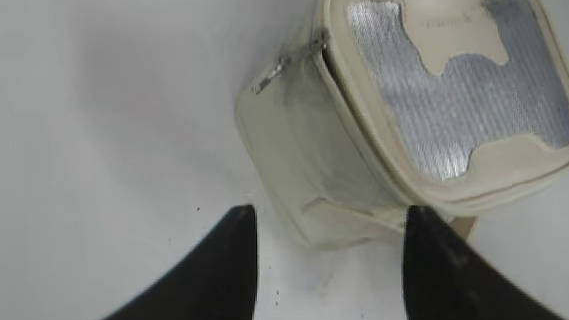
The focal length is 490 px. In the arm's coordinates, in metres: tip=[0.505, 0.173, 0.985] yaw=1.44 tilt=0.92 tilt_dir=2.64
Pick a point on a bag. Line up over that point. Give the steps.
Bag: at (301, 145)
Going straight down, the gripper lands at: (164, 309)
Offset right in the image ≈ 0.052 m
Offset up in the image ≈ 0.087 m
Image right, in the arm's axes = (cos(yaw), sin(yaw)) = (cos(1.44), sin(1.44)) = (0.130, 0.991)
Image up, in the arm's axes = (-sin(yaw), cos(yaw)) = (-0.991, 0.130)
Move = offset right × image right + offset up × image up = 0.052 × (0.130, 0.991) + 0.087 × (-0.991, 0.130) = (-0.079, 0.063) m
Goal = tip + move = (0.505, 0.173) + (-0.079, 0.063) = (0.426, 0.236) m
Length of the move = √((-0.079)² + 0.063²) = 0.101 m
Lined up before moving (within 0.02 m)? 0.101 ≥ 0.02, so no
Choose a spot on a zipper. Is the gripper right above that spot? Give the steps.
Zipper: at (290, 62)
Going straight down, the gripper lands at: (164, 309)
Offset right in the image ≈ 0.030 m
Offset up in the image ≈ 0.122 m
Image right, in the arm's axes = (cos(yaw), sin(yaw)) = (cos(1.44), sin(1.44)) = (0.130, 0.991)
Image up, in the arm's axes = (-sin(yaw), cos(yaw)) = (-0.991, 0.130)
Move = offset right × image right + offset up × image up = 0.030 × (0.130, 0.991) + 0.122 × (-0.991, 0.130) = (-0.117, 0.046) m
Goal = tip + move = (0.505, 0.173) + (-0.117, 0.046) = (0.388, 0.219) m
Length of the move = √((-0.117)² + 0.046²) = 0.126 m
Lined up (within 0.02 m)? 0.126 ≥ 0.02, so no
